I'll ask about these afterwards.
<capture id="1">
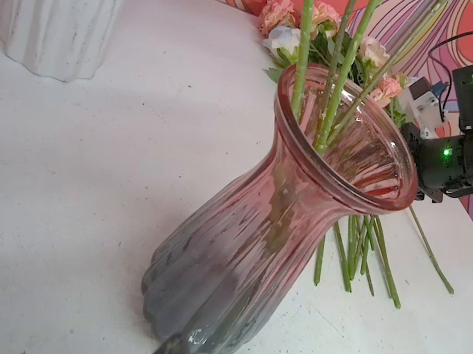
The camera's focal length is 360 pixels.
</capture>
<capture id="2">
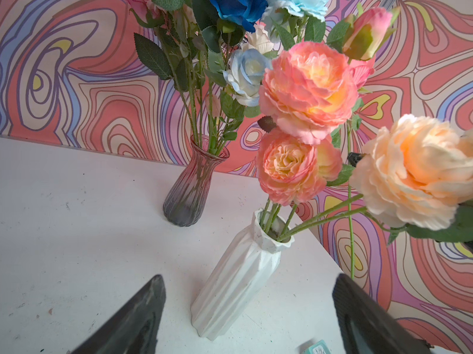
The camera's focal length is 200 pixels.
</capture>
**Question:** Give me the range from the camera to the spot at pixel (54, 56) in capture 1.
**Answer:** 387 millimetres.

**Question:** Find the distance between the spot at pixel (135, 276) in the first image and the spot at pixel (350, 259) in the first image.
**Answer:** 240 millimetres.

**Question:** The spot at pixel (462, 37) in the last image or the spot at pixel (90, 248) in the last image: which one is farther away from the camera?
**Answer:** The spot at pixel (462, 37) in the last image.

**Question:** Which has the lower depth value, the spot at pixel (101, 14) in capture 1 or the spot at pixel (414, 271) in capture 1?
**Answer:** The spot at pixel (101, 14) in capture 1.

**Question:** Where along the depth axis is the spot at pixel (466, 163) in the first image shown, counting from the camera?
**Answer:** 337 millimetres.

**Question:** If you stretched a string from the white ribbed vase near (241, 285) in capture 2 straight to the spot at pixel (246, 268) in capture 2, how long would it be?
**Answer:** 33 millimetres.

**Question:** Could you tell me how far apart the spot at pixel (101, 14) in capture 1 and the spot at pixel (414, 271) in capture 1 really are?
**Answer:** 476 millimetres.

